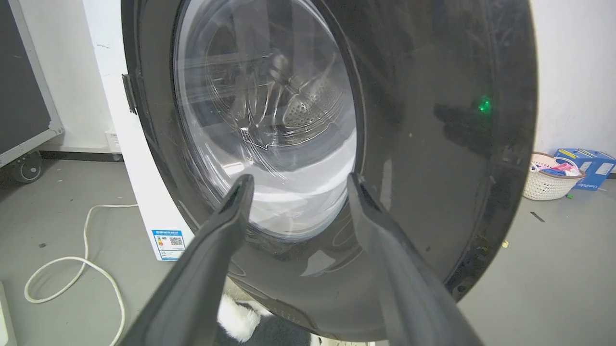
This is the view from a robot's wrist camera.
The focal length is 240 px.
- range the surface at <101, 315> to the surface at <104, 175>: 65.9 cm
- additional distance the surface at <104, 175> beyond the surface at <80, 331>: 48.3 cm
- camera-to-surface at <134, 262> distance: 62.1 cm
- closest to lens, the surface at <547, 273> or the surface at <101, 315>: the surface at <101, 315>
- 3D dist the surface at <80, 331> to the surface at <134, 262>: 17.9 cm
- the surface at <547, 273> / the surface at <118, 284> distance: 124.1 cm
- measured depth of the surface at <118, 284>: 56.6 cm
